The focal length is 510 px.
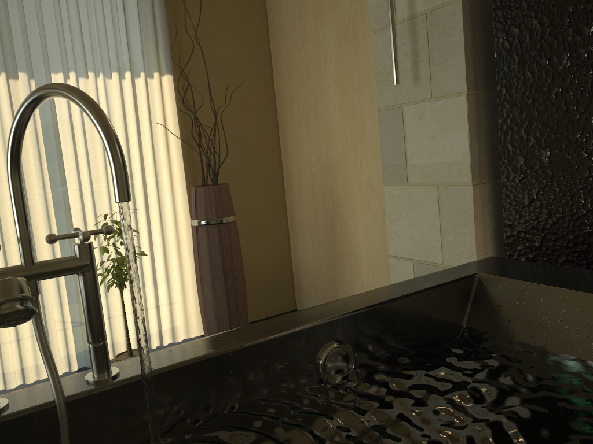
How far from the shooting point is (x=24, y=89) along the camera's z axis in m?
2.65

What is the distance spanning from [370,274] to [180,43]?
1779 millimetres

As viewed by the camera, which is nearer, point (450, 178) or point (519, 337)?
point (519, 337)

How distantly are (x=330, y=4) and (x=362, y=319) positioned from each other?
7.24ft

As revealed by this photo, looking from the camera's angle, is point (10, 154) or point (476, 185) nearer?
point (10, 154)

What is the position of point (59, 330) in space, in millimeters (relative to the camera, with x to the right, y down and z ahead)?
(-1289, 634, 2798)

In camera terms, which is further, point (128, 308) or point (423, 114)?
point (128, 308)

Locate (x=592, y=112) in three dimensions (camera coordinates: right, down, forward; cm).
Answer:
(81, -28, 141)

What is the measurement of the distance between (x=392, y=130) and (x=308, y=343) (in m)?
1.26

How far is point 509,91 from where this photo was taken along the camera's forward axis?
5.29 feet

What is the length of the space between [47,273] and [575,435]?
0.83m

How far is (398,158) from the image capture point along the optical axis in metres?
2.06

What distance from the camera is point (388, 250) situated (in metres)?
2.19

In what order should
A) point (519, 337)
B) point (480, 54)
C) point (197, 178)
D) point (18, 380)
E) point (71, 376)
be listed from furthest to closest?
point (197, 178) > point (18, 380) > point (480, 54) > point (519, 337) > point (71, 376)

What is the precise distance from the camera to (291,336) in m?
0.99

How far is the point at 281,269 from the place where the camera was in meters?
3.54

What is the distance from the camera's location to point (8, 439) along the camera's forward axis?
743 millimetres

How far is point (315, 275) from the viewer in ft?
11.0

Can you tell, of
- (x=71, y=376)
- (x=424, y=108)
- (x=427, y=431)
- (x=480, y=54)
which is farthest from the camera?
(x=424, y=108)

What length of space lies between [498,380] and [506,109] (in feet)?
3.22

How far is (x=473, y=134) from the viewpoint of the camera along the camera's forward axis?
5.77 feet

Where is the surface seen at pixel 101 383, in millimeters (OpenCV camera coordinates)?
(-312, 271, 823)

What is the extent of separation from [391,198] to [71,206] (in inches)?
68.8
